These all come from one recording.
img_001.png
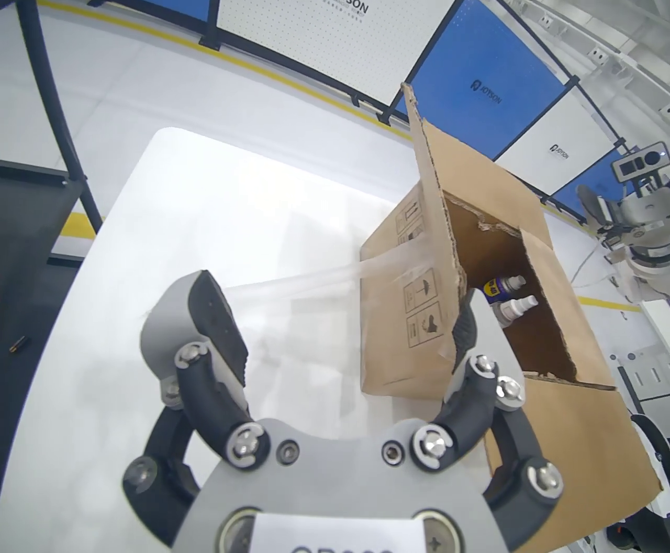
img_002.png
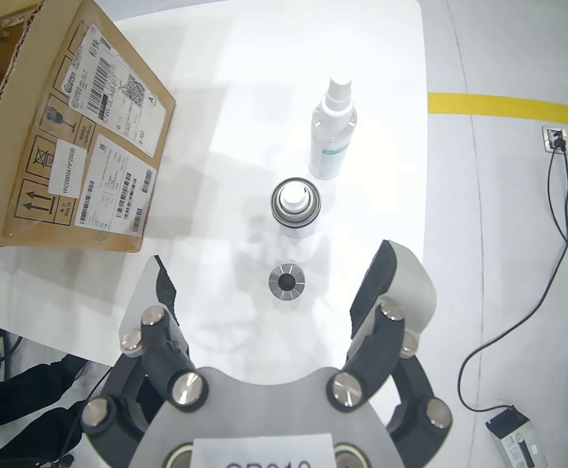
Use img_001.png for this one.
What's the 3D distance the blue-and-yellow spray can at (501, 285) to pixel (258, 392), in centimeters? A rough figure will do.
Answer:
A straight line from the blue-and-yellow spray can at (501, 285) to pixel (258, 392) would be 40 centimeters long.
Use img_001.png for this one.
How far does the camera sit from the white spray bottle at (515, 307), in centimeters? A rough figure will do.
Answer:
The distance between the lens and the white spray bottle at (515, 307) is 35 centimeters.
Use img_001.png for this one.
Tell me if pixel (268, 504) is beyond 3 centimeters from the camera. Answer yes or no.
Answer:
yes
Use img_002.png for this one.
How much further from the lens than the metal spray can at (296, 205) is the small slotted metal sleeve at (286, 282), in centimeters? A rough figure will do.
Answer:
The depth gap between the metal spray can at (296, 205) and the farther small slotted metal sleeve at (286, 282) is 9 centimeters.
